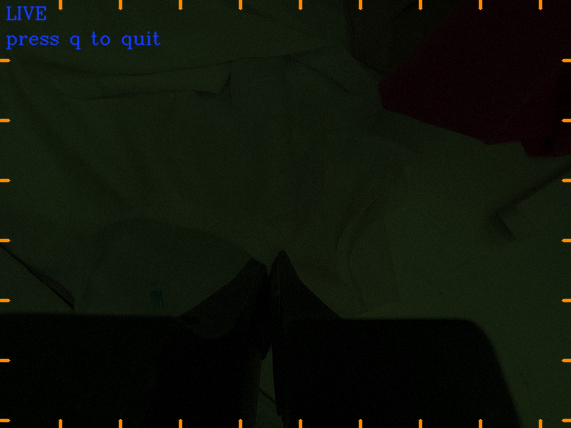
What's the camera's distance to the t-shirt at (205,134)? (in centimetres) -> about 29.0 cm
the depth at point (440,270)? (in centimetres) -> about 30.6 cm
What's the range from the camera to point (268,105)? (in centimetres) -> about 28.5 cm
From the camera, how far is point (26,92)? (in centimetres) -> about 27.3 cm
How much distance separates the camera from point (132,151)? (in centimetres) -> about 27.9 cm
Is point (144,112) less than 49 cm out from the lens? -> yes
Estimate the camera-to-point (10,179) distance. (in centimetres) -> about 26.8 cm
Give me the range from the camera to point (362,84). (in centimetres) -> about 31.0 cm
